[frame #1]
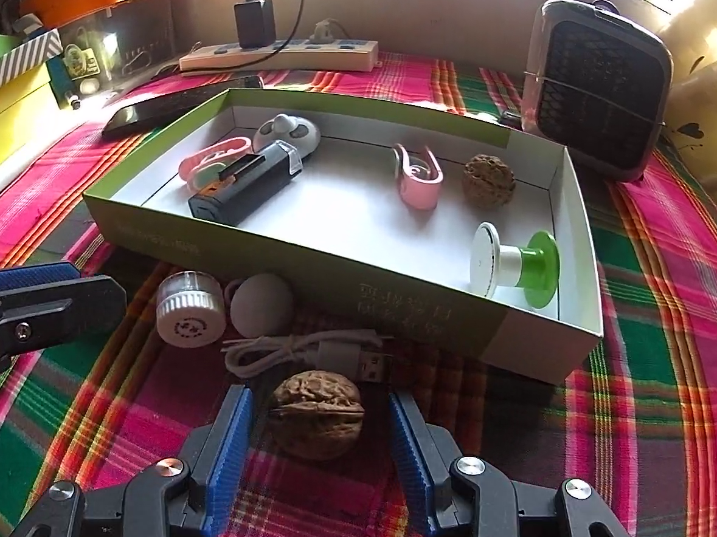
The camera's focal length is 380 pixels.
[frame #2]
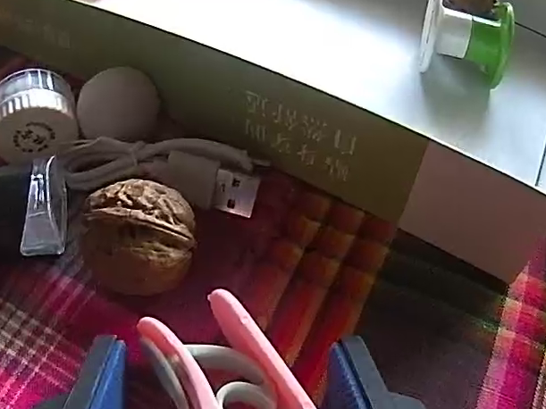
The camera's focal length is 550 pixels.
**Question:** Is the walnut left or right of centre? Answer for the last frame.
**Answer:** Left.

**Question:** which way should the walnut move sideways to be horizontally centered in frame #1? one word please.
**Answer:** Left.

